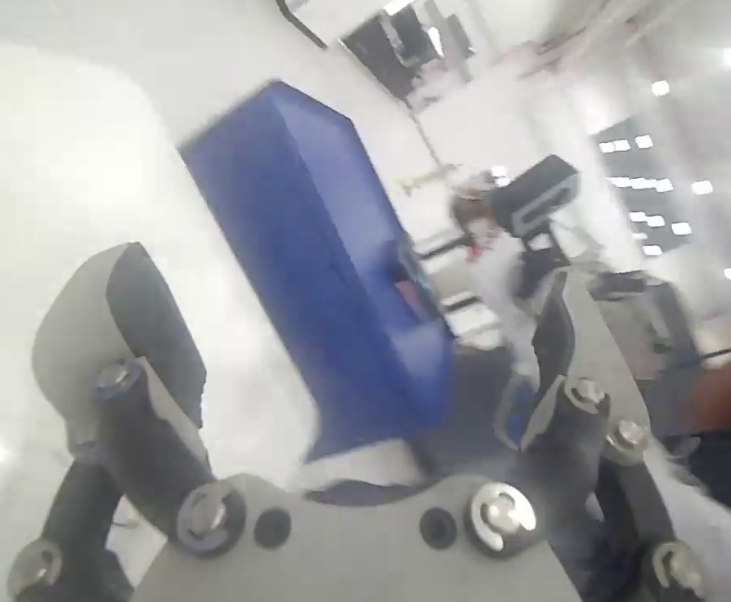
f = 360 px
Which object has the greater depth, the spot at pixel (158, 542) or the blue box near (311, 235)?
the blue box near (311, 235)
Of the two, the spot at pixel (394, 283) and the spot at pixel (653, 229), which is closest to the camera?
the spot at pixel (394, 283)
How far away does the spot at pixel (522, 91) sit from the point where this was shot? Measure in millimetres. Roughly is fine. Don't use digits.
four thousand four hundred eighty millimetres
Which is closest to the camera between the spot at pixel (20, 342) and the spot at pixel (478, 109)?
the spot at pixel (20, 342)
